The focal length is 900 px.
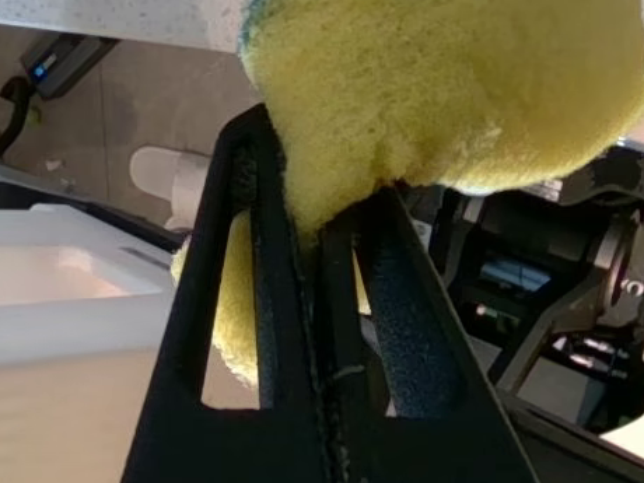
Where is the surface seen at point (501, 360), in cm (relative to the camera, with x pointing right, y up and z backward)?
(19.0, -12.8, -102.1)

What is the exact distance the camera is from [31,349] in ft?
0.928

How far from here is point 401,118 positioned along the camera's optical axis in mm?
124

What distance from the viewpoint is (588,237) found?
106.7 centimetres

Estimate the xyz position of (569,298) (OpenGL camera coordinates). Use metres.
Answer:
(0.272, -0.063, -1.060)

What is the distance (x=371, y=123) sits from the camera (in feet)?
0.404

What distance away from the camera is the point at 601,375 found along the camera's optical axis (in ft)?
3.834

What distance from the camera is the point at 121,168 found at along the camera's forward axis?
1.813 m

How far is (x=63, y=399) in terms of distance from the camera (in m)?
0.290

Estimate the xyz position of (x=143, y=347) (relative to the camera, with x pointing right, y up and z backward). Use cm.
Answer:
(-6.3, -3.7, -31.4)

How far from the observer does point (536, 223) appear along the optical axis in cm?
109.3

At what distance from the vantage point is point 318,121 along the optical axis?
0.403 feet
